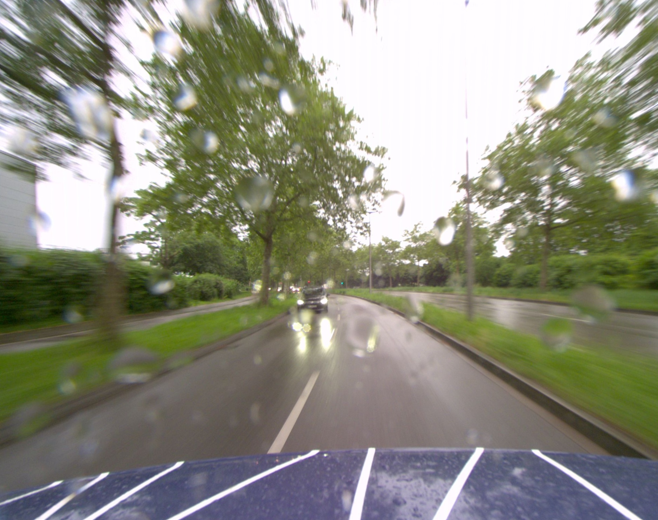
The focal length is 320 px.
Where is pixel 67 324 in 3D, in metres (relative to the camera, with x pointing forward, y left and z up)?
(14.85, 10.69, -2.77)

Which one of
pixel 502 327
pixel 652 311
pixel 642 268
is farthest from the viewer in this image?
pixel 642 268

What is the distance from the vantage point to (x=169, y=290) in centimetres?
2336

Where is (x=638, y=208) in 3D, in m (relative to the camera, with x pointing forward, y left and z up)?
(16.83, -18.29, 3.09)

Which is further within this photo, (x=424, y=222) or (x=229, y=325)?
(x=424, y=222)

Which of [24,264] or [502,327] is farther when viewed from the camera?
[24,264]

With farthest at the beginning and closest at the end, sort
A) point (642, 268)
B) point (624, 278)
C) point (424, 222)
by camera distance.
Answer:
point (424, 222) > point (624, 278) > point (642, 268)

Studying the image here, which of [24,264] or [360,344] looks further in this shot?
[24,264]

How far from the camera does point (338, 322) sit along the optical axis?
14.3 m

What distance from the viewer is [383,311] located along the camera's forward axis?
58.5ft

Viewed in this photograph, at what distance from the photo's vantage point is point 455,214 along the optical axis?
134 feet

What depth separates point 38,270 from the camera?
1423 cm

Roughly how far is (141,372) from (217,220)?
18084mm

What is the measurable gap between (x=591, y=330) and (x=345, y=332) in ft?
24.7

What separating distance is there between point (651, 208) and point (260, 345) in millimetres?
21156

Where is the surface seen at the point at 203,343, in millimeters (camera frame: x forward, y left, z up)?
(9244, 3377, -2343)

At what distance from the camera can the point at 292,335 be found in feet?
37.3

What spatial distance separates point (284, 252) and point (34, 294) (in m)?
22.0

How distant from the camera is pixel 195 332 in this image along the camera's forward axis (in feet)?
37.5

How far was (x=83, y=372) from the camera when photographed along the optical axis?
21.0 feet

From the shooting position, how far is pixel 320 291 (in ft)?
67.3

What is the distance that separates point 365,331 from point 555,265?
2952 cm

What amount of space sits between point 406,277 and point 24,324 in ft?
230
